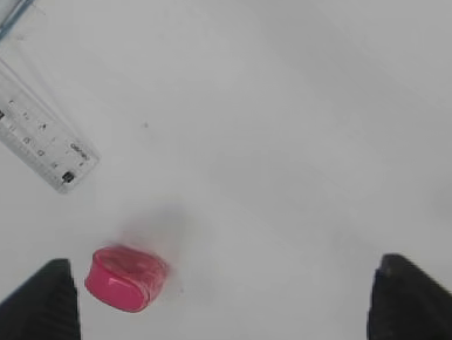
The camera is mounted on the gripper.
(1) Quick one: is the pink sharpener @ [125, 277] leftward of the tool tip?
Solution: yes
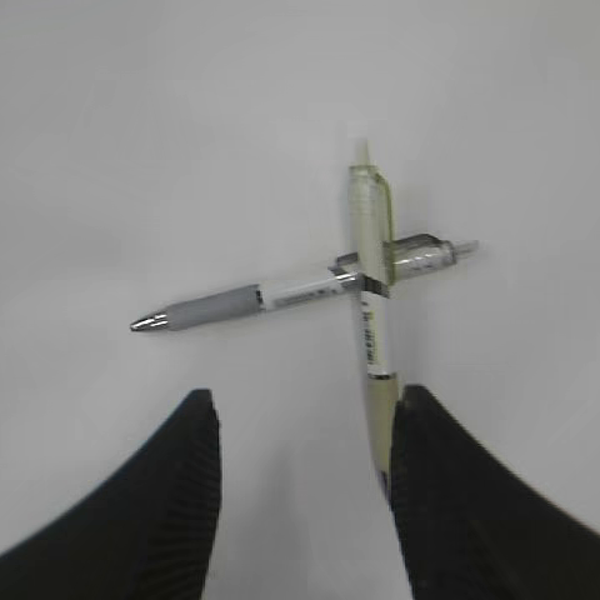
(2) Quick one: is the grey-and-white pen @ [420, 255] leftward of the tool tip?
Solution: no
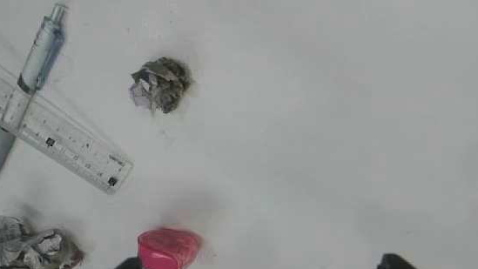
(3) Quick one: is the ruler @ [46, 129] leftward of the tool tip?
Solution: yes
